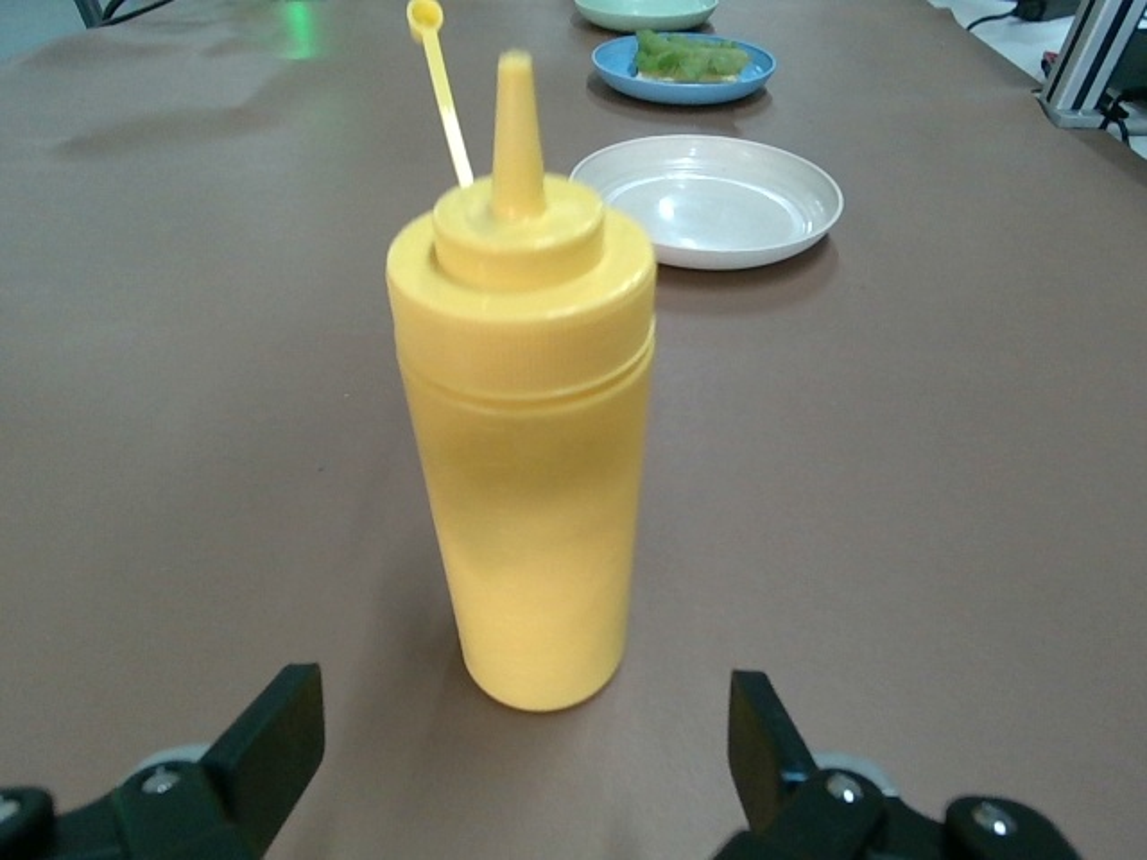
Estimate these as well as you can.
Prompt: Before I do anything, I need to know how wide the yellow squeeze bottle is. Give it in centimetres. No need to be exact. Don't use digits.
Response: six centimetres

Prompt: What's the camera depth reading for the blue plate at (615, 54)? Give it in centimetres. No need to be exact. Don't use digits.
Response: seventy-seven centimetres

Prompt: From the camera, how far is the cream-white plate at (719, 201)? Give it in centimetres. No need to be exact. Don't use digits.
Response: fifty-three centimetres

